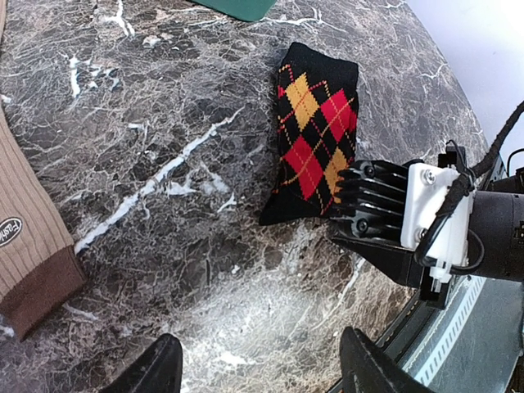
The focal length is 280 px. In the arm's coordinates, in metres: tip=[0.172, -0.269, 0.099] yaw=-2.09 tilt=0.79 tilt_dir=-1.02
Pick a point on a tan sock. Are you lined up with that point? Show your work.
Tan sock: pixel (41, 272)
Spot straight below the gripper: (201, 312)
Error right in the image ≈ -0.104 m
Error up in the image ≈ 0.021 m
Image right, in the arm's axes = (cos(yaw), sin(yaw)) = (cos(-2.09), sin(-2.09)) = (-0.496, -0.868)
Image up, in the arm's axes = (-sin(yaw), cos(yaw)) = (0.868, -0.496)
Move = error right × image right + error up × image up = -0.104 × (-0.496, -0.868) + 0.021 × (0.868, -0.496) = (0.070, 0.080) m
Goal = tip + move = (0.172, -0.269) + (0.070, 0.080) = (0.242, -0.189) m
Distance to move = √(0.070² + 0.080²) = 0.106 m
Lined up (within 0.02 m)? 0.106 ≥ 0.02, so no
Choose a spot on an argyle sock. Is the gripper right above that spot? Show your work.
Argyle sock: pixel (317, 83)
Spot straight below the gripper: (201, 312)
Error right in the image ≈ 0.097 m
Error up in the image ≈ 0.193 m
Image right, in the arm's axes = (cos(yaw), sin(yaw)) = (cos(-2.09), sin(-2.09)) = (-0.496, -0.868)
Image up, in the arm's axes = (-sin(yaw), cos(yaw)) = (0.868, -0.496)
Move = error right × image right + error up × image up = 0.097 × (-0.496, -0.868) + 0.193 × (0.868, -0.496) = (0.119, -0.180) m
Goal = tip + move = (0.172, -0.269) + (0.119, -0.180) = (0.291, -0.449) m
Distance to move = √(0.119² + (-0.180)²) = 0.216 m
Lined up (within 0.02 m)? 0.216 ≥ 0.02, so no
